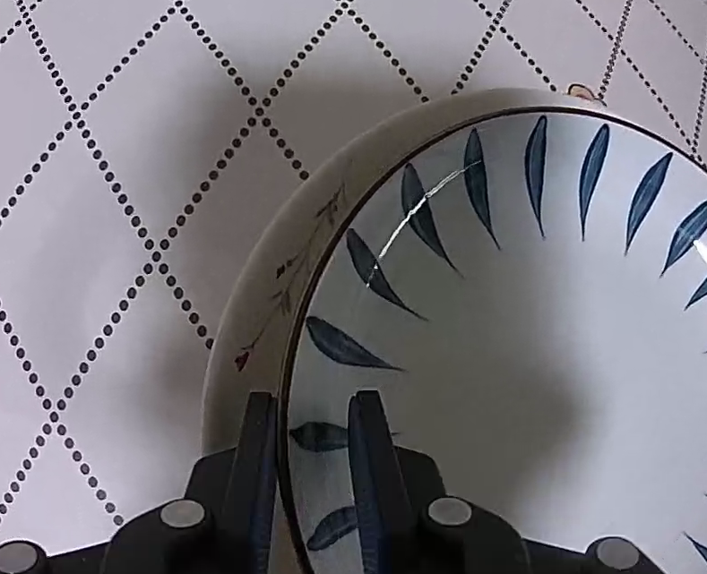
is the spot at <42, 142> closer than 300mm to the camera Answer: Yes
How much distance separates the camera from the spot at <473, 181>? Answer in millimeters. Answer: 150mm
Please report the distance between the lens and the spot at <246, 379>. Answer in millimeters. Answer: 120mm
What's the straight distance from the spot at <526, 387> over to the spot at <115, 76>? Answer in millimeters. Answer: 183mm
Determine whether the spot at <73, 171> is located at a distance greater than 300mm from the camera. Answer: No
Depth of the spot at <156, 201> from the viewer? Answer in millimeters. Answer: 179mm
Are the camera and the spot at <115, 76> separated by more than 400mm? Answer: No
